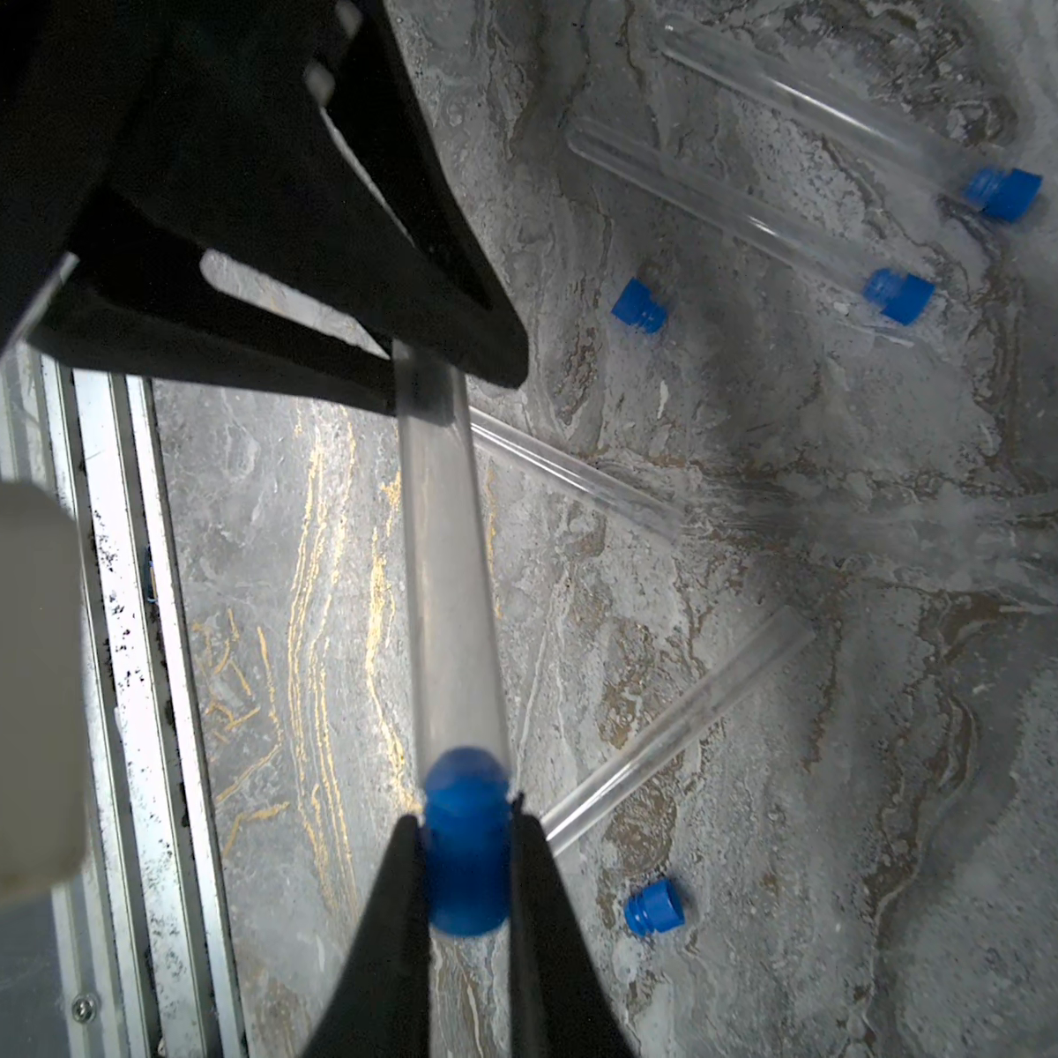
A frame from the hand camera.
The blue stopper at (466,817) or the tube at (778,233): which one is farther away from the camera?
The tube

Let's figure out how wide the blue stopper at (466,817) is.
1.3 cm

